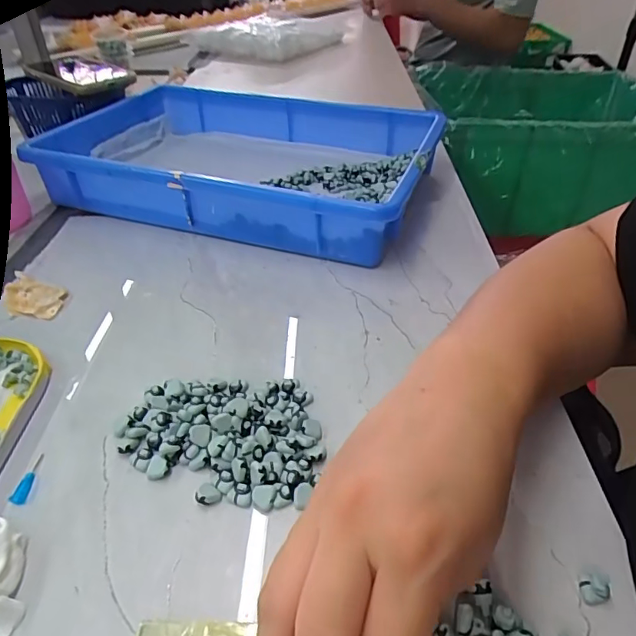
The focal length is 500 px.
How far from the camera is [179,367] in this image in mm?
326

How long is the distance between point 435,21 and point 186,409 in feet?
4.314

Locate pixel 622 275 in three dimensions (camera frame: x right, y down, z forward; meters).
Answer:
(0.170, -0.024, 0.281)

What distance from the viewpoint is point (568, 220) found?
1.002 metres

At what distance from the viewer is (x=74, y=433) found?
290 mm

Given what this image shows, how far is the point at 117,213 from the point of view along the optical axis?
0.484 meters

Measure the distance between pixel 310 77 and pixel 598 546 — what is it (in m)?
0.949

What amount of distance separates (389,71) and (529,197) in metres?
0.371

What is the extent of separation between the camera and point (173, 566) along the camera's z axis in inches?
9.10

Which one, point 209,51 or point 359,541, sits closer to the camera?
point 359,541

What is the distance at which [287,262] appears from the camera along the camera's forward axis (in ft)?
1.410

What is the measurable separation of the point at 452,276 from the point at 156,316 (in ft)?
0.769

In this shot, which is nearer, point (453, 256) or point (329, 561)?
point (329, 561)

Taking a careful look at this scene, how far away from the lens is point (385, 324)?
363 mm

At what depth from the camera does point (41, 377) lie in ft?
1.033

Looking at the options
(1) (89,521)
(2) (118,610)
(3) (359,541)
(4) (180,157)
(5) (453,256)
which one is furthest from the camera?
(4) (180,157)

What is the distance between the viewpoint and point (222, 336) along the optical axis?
0.353 m

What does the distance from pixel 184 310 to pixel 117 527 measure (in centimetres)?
17.0

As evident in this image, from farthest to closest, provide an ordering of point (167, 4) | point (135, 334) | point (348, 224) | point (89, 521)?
point (167, 4) > point (348, 224) > point (135, 334) > point (89, 521)

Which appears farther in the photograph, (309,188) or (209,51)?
(209,51)

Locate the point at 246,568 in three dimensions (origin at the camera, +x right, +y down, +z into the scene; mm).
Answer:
(-33, 116, 233)

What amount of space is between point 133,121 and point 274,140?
0.168 m

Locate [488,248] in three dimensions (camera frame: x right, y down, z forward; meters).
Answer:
(0.150, -0.061, 0.445)
